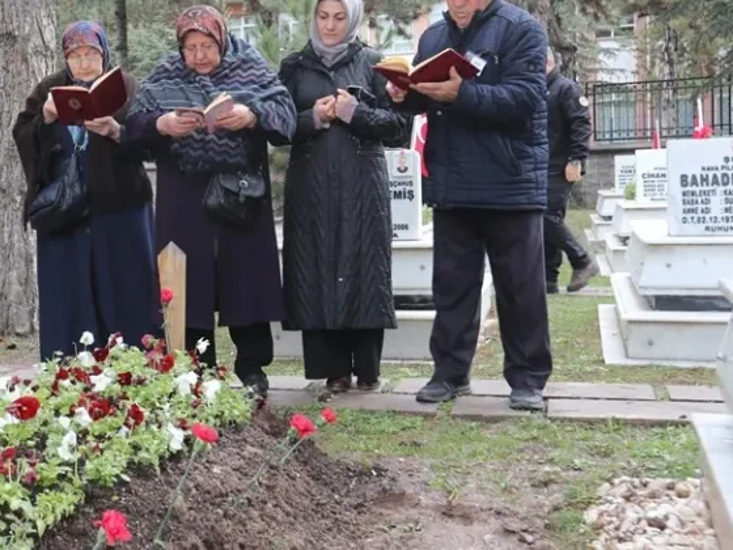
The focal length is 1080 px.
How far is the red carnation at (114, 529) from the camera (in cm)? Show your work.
Edge pixels: (112, 509), (112, 547)
Physical span ≈ 6.8 cm
Span in pixels = 547 - 509 = 38 px
Depth = focal length * physical span / span in pixels = 1080 * 6.8 / 38 = 193.3 cm
